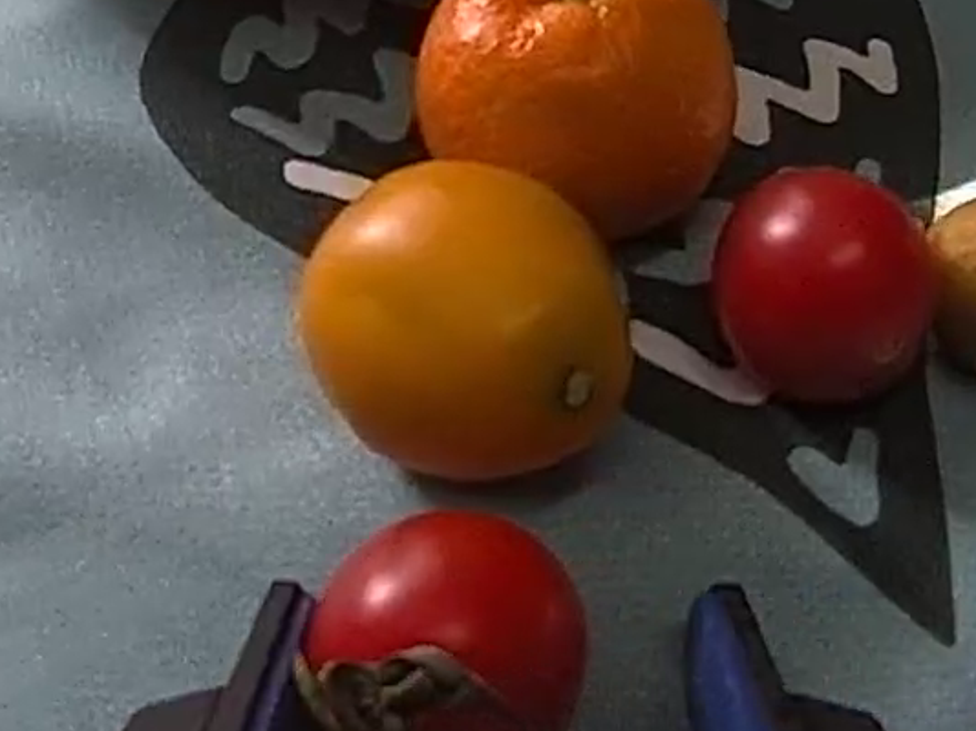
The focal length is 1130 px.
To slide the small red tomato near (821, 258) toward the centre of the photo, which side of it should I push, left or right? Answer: right
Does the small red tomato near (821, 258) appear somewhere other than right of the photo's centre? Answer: no
